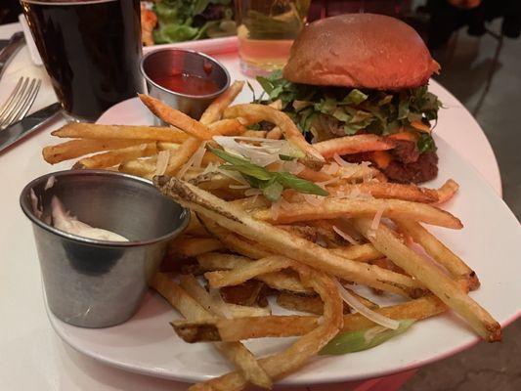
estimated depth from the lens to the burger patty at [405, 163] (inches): 19.4
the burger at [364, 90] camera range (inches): 19.5
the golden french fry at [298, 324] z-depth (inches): 14.1
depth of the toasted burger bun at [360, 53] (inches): 18.7
